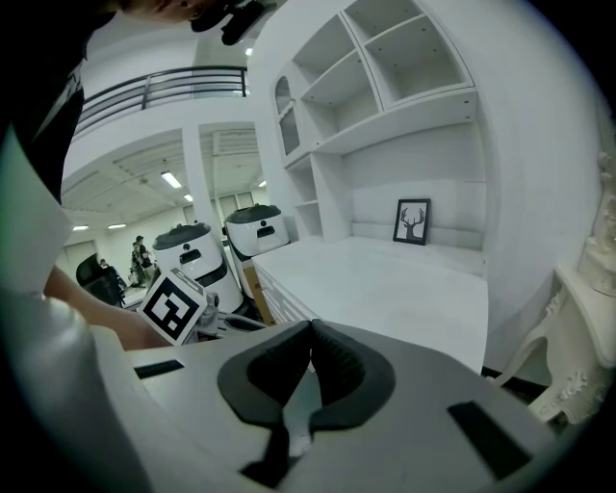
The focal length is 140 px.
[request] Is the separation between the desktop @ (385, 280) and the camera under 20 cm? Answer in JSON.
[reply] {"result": false}
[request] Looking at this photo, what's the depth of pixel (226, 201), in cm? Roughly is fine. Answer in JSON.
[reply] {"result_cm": 349}
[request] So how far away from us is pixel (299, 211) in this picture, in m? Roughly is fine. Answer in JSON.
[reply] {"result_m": 1.00}
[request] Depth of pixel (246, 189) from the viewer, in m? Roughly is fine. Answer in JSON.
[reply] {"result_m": 3.67}
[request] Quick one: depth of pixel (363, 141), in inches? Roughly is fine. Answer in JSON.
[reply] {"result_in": 23}
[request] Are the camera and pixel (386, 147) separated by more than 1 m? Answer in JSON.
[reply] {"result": false}
